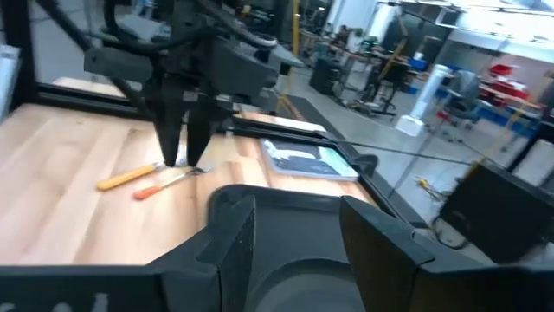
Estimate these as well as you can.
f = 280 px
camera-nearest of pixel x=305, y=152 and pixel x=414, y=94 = pixel x=305, y=152
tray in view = yes
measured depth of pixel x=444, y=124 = 496 centimeters
